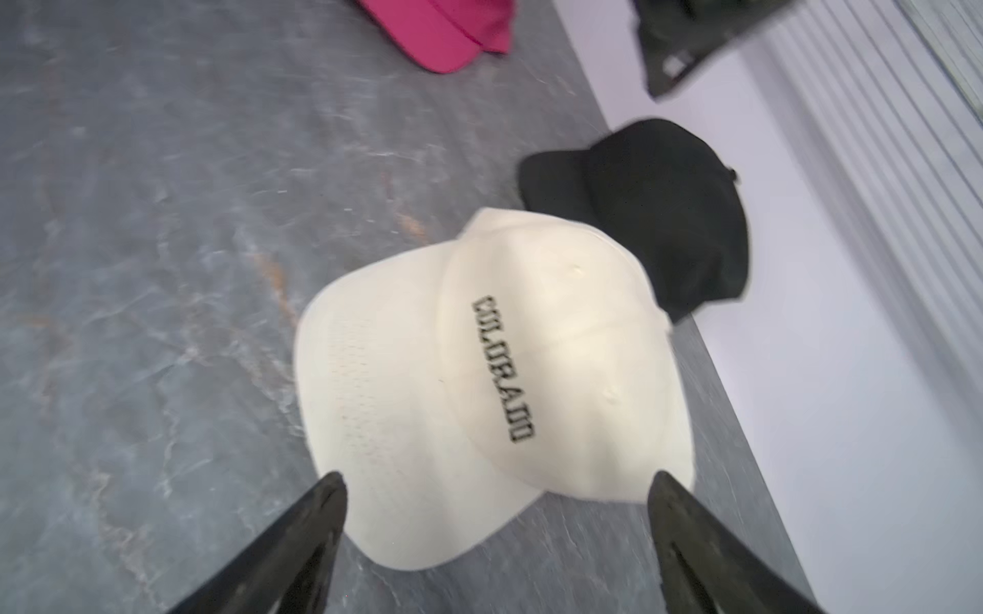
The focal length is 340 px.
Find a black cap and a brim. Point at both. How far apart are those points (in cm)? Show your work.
Black cap: pixel (646, 186), depth: about 32.1 cm
Brim: pixel (431, 497), depth: about 20.5 cm
Difference across the image: about 27.4 cm
Depth difference = 32.1 - 20.5 = 11.6 cm
Distance = sqrt(difference across the image^2 + depth difference^2) = sqrt(27.4^2 + 11.6^2) = 29.8 cm
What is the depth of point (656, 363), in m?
0.18
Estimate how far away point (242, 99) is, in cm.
23.3
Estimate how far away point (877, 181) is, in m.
0.34
